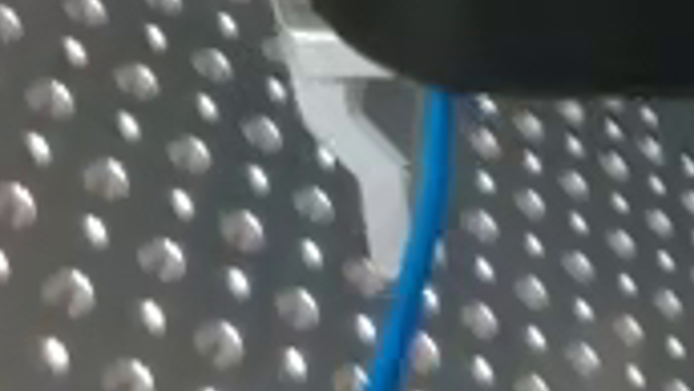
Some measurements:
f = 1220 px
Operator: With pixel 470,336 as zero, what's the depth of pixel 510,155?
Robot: 0.044 metres.
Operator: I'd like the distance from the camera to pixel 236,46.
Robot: 0.291 metres.
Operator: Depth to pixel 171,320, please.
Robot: 0.240 metres.
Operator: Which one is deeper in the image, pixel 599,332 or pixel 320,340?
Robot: Pixel 599,332.
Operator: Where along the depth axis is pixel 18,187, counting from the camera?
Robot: 0.242 metres.
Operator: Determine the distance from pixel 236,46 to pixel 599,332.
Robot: 0.109 metres.
